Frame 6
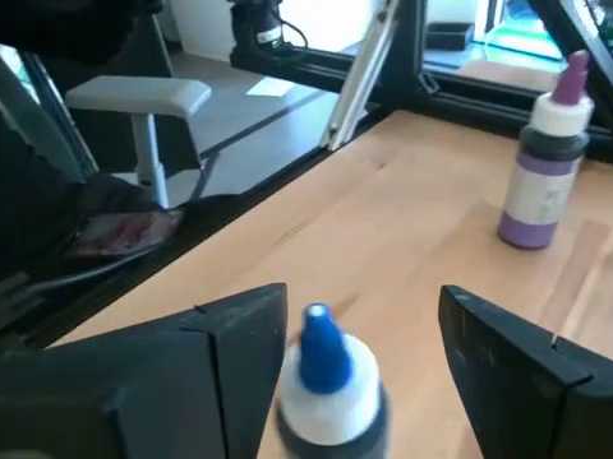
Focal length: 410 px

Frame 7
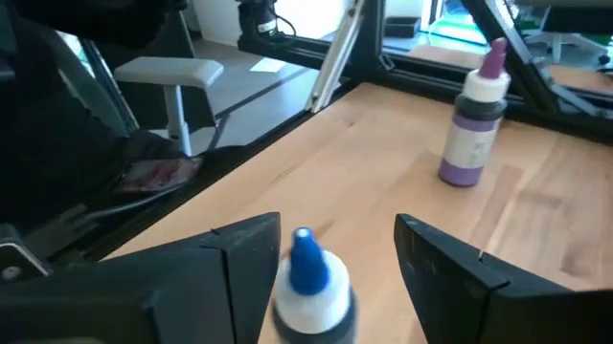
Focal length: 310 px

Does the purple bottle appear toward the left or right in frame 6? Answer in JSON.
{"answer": "right"}
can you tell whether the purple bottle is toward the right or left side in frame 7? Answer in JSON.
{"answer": "right"}
